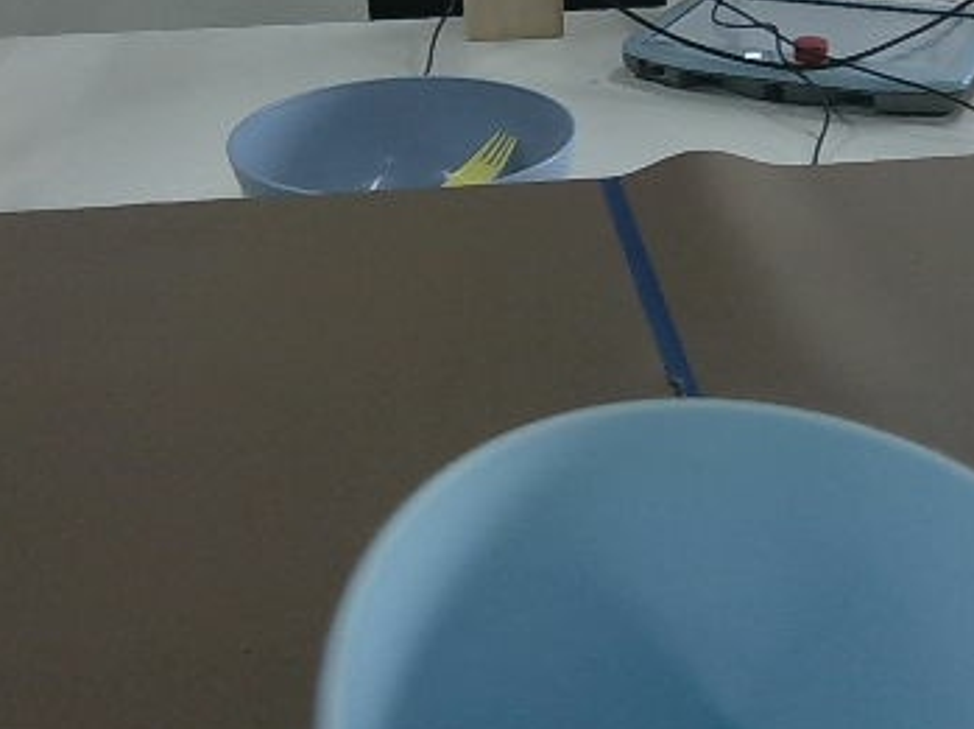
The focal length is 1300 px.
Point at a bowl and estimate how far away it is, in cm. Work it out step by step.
Position in the image: (389, 129)
Opposite edges: (226, 143), (572, 124)
Size in pixels = sqrt((572 - 226)^2 + (143 - 124)^2) = 347 px
Physical size ≈ 19.5 cm
Depth = focal length * physical size / size in pixels = 1300 * 19.5 / 347 = 73.1 cm
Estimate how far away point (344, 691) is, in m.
0.16
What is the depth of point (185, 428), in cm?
45.4
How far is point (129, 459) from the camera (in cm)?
43.7
